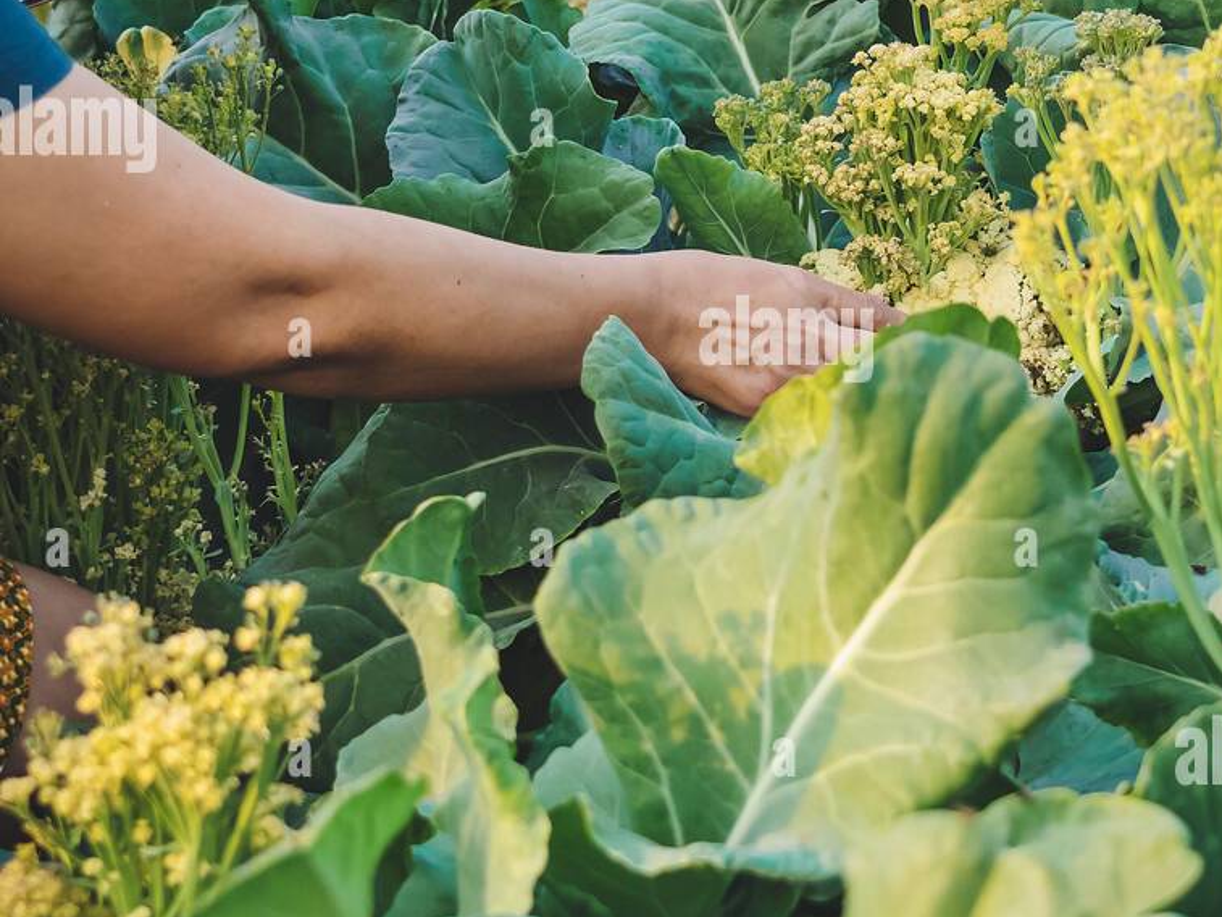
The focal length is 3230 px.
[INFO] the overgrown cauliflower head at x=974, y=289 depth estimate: 66 inches
